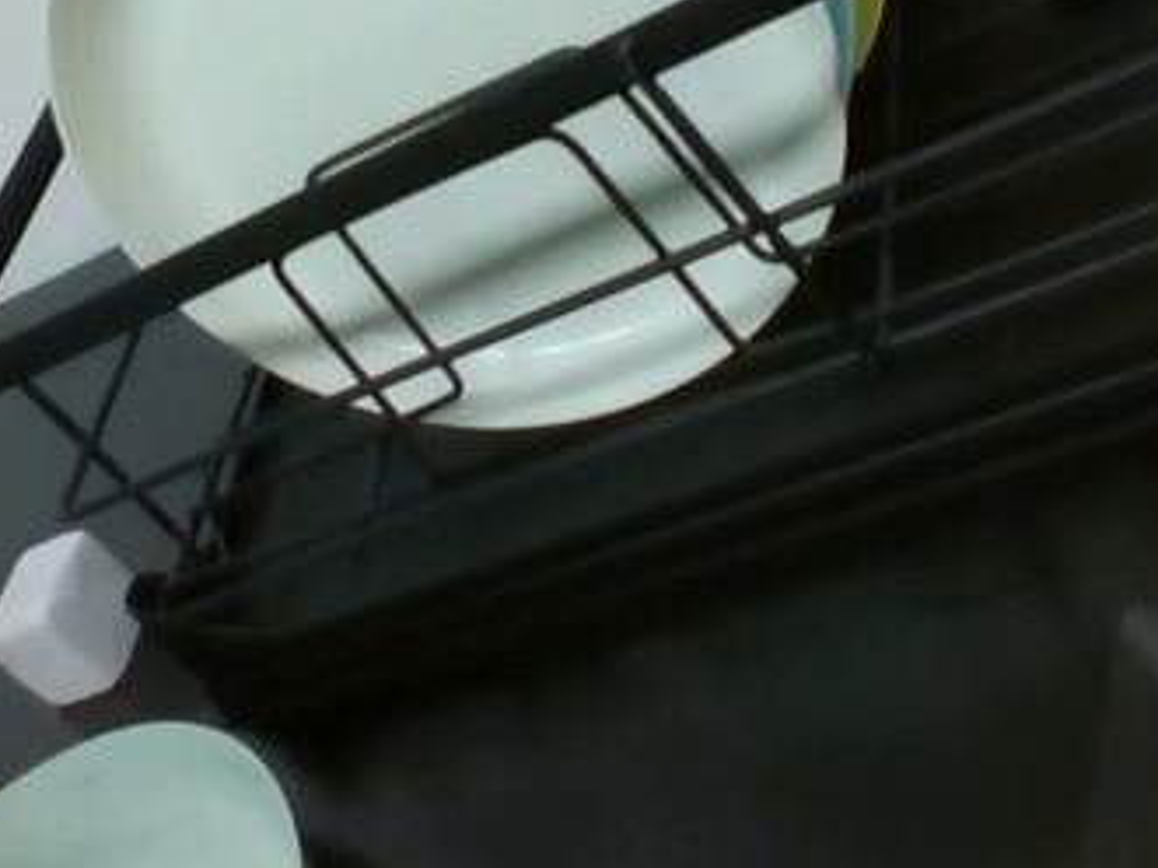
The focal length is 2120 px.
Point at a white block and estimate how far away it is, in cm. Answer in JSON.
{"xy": [57, 628], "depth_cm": 59.7}
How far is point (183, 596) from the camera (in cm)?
56.9
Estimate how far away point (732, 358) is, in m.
0.505
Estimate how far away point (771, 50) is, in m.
0.473
